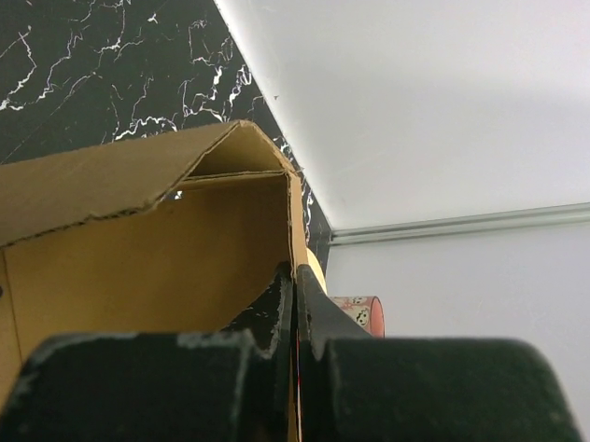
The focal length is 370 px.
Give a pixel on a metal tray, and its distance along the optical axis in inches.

I can't find the metal tray in this picture.

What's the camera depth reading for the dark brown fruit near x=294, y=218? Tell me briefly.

The camera can't see the dark brown fruit from here.

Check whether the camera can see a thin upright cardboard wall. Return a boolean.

true

